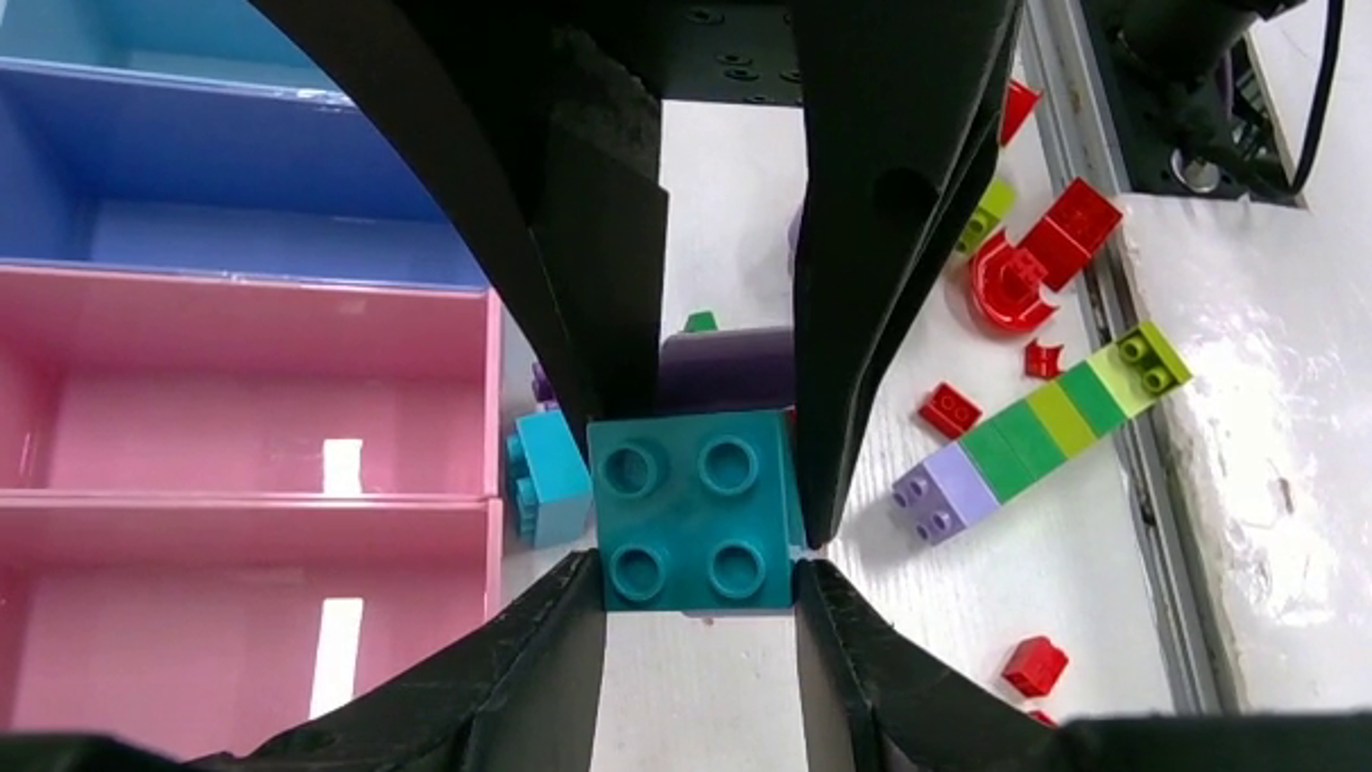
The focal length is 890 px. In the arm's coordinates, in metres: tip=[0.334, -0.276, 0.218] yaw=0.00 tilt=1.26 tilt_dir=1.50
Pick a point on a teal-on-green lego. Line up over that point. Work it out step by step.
Teal-on-green lego: at (696, 501)
Spot straight below the gripper: (696, 575)
Offset right in the image: about -0.003 m
Offset up in the image: about 0.007 m
Image right, in the arm's axes = (cos(yaw), sin(yaw)) = (cos(0.00), sin(0.00)) = (1.000, 0.000)
Image up, in the arm's axes = (-sin(yaw), cos(yaw)) = (0.000, 1.000)
Move = offset right * image right + offset up * image up = -0.003 * (1.000, 0.000) + 0.007 * (0.000, 1.000) = (-0.003, 0.007) m
Target = tip + move = (0.334, -0.276) + (-0.003, 0.007) = (0.331, -0.269) m
Distance to move = sqrt((-0.003)^2 + 0.007^2) = 0.008 m
Already lined up (within 0.02 m)? 0.008 < 0.02, so yes
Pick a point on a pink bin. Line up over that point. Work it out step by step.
Pink bin: at (254, 512)
Spot straight below the gripper: (696, 575)
Offset right in the image: about -0.115 m
Offset up in the image: about 0.048 m
Image right, in the arm's axes = (cos(yaw), sin(yaw)) = (cos(0.00), sin(0.00)) = (1.000, 0.000)
Image up, in the arm's axes = (-sin(yaw), cos(yaw)) = (0.000, 1.000)
Move = offset right * image right + offset up * image up = -0.115 * (1.000, 0.000) + 0.048 * (0.000, 1.000) = (-0.115, 0.048) m
Target = tip + move = (0.334, -0.276) + (-0.115, 0.048) = (0.219, -0.228) m
Distance to move = sqrt((-0.115)^2 + 0.048^2) = 0.125 m
Already lined up (within 0.02 m)? 0.125 >= 0.02, so no
